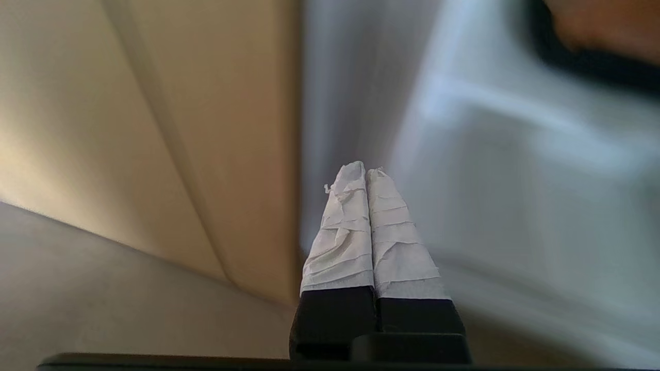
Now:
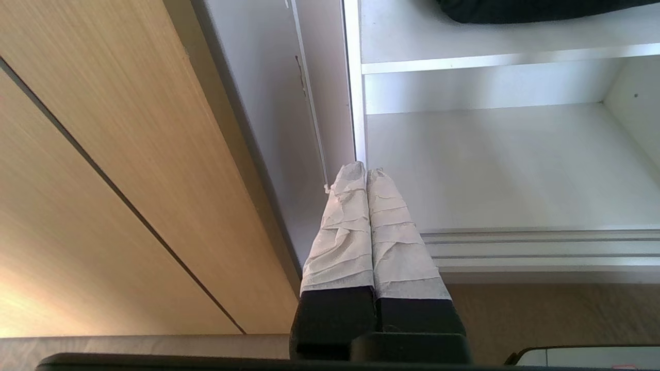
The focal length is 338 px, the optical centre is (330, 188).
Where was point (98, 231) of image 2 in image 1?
[128, 151]
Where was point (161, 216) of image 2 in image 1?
[193, 159]
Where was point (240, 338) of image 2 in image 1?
[225, 285]
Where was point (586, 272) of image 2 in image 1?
[564, 339]
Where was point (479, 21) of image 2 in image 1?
[568, 69]
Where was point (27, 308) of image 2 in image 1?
[39, 190]
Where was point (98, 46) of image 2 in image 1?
out of view
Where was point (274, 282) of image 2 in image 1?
[273, 250]
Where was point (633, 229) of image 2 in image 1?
[627, 315]
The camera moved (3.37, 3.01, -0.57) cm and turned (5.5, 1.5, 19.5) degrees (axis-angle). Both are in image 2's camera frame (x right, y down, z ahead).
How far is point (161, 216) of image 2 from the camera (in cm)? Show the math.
Match in image 1: (193, 159)
Lens distortion: small
Corrected for the turn = (193, 159) rotated by (-5.5, -1.5, -19.5) degrees = (186, 240)
Shift in x = 186 − 161 = 25 px
Pixels from centre = 186 − 330 = -144 px
Depth = (focal length × move right − pixels from centre × move ahead) ÷ shift = (338 × 3.37 − (-144) × (-0.57)) ÷ 25 = (1139.06 − 82.08) ÷ 25 = 1056.98 ÷ 25 = 42.3 cm
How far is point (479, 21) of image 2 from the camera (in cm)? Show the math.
Match in image 1: (568, 69)
Lens distortion: small
Corrected for the turn = (568, 69) rotated by (-5.5, -1.5, -19.5) degrees = (502, 39)
Shift in x = 502 − 479 = 23 px
Pixels from centre = 502 − 330 = 172 px
Depth = (focal length × move right − pixels from centre × move ahead) ÷ shift = (338 × 3.37 − 172 × (-0.57)) ÷ 23 = (1139.06 − (-98.04)) ÷ 23 = 1237.1 ÷ 23 = 53.8 cm
